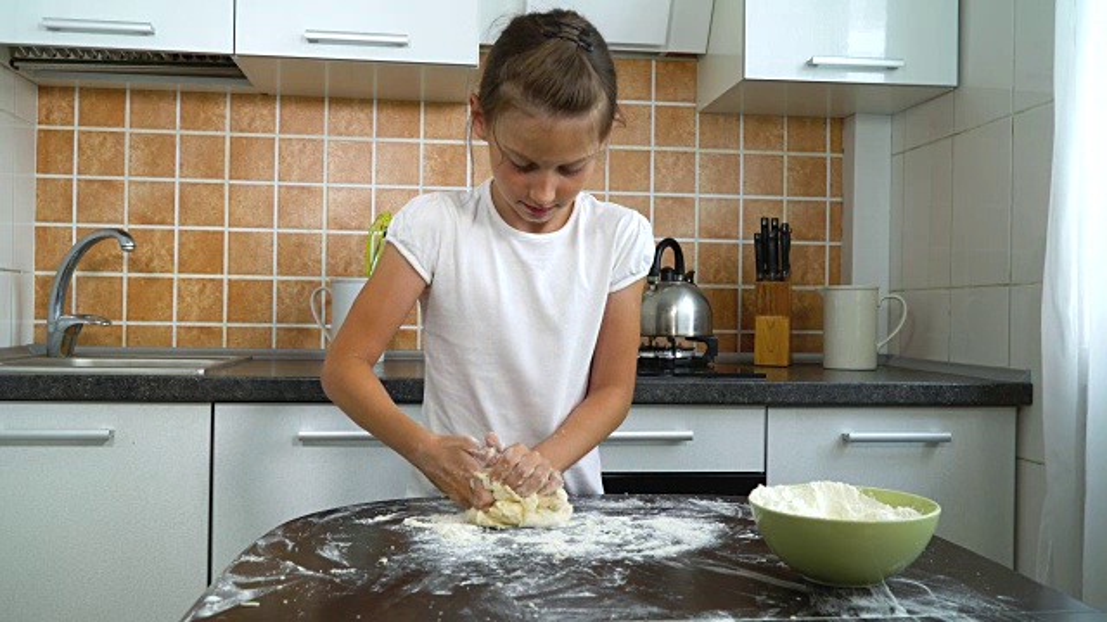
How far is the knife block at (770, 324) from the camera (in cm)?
235.9
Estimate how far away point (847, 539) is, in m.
0.825
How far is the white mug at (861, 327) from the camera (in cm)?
230.5
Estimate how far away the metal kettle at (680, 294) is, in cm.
213.7
